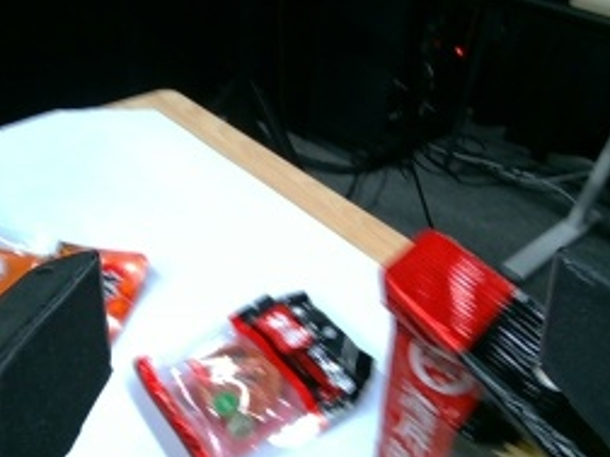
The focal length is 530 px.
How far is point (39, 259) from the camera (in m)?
0.455
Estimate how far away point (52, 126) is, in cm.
66.1
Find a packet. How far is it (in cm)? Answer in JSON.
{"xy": [269, 380], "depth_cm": 37.2}
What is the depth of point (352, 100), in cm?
175.0
